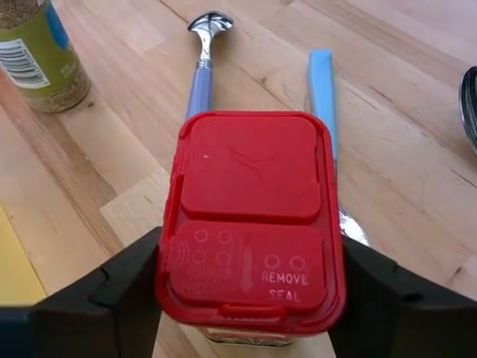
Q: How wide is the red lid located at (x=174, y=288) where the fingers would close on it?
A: 1.8in.
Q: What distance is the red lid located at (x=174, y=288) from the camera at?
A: 3.1in.
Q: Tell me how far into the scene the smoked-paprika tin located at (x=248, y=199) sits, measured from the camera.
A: 3.4in.
